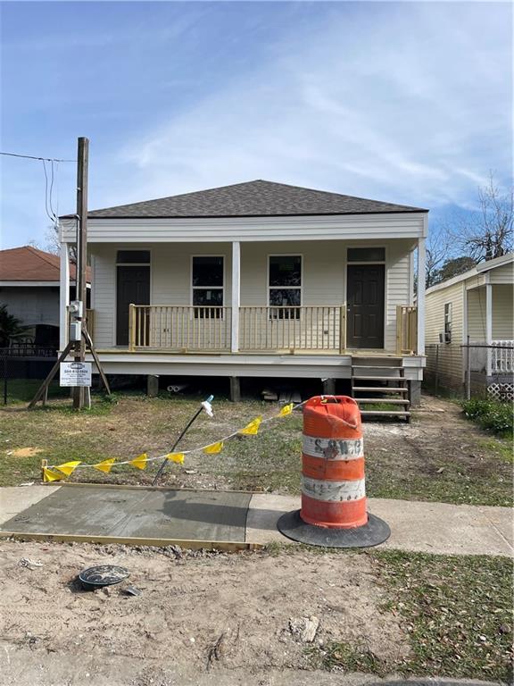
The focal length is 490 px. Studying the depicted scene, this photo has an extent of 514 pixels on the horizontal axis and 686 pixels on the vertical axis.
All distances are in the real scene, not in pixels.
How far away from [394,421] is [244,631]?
6.73 m

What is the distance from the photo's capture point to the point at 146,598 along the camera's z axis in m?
2.90

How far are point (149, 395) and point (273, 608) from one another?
27.6ft

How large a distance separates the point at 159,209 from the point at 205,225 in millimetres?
1688

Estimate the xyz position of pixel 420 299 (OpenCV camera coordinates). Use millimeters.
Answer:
(3390, -896, 10141)

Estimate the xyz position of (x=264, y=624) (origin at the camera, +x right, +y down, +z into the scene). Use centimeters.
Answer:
(4, 152, 264)

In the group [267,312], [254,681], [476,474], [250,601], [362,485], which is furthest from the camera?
[267,312]

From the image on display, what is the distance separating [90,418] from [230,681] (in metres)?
7.06

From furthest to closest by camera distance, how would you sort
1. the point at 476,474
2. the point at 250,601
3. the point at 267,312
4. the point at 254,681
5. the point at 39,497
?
the point at 267,312 → the point at 476,474 → the point at 39,497 → the point at 250,601 → the point at 254,681

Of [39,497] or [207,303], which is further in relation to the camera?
[207,303]

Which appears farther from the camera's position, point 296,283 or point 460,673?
point 296,283

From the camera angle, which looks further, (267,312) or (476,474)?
(267,312)

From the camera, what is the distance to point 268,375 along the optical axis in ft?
34.7

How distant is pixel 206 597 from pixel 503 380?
465 inches

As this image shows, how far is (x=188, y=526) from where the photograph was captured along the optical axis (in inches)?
157

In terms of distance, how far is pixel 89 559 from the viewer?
3.44 m

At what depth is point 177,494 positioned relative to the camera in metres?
4.82

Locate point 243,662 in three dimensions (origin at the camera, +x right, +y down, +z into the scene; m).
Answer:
(-0.07, 1.53, 2.36)

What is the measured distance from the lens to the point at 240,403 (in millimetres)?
10445

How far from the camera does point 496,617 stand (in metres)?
2.73

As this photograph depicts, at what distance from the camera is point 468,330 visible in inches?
636

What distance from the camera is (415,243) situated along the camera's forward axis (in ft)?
37.2

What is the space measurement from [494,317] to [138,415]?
12.5m
